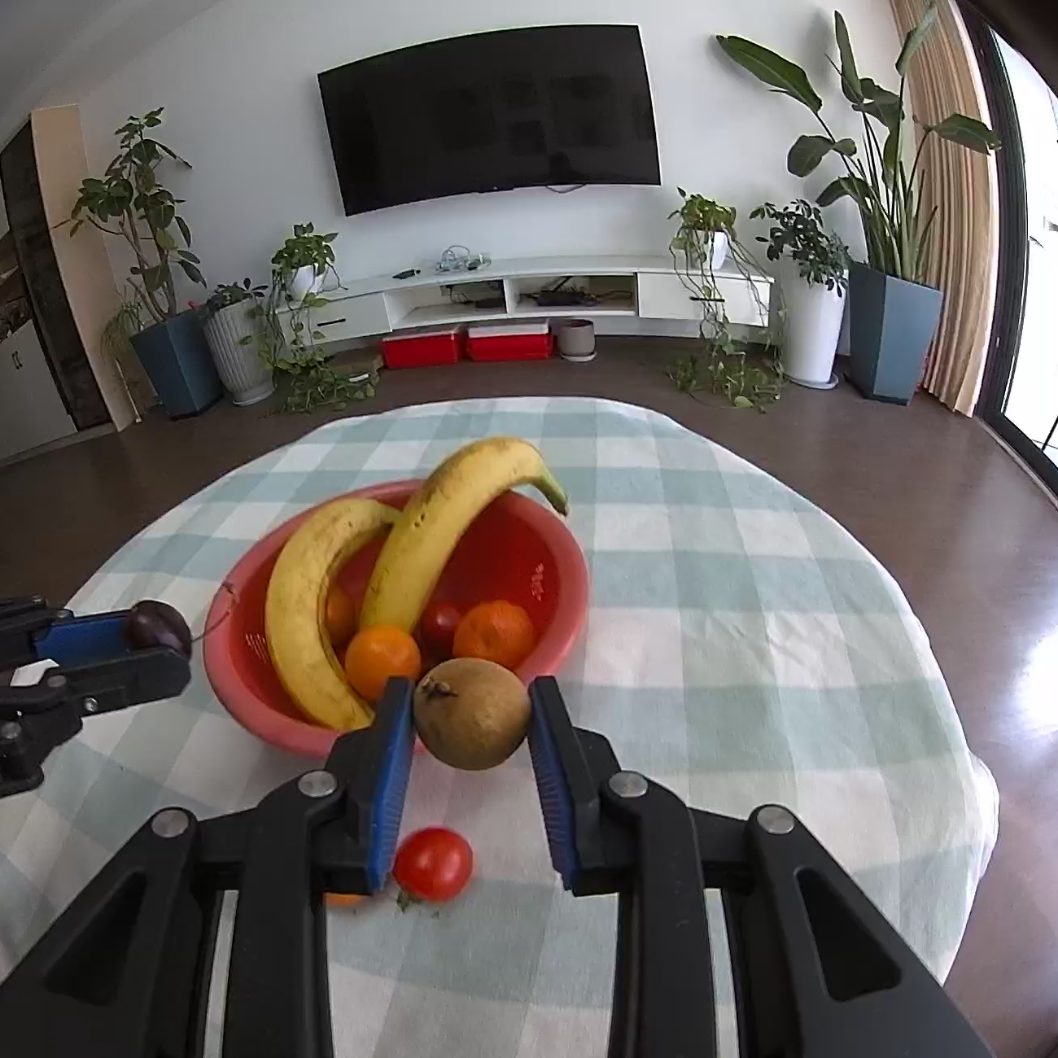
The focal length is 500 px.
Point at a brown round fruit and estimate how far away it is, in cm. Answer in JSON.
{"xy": [472, 713], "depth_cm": 10.0}
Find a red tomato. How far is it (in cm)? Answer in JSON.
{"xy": [433, 863], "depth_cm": 16.1}
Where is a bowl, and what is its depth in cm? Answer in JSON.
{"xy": [561, 587], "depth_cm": 22.3}
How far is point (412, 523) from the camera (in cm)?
25.2
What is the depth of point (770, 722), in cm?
20.3
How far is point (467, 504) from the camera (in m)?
0.257
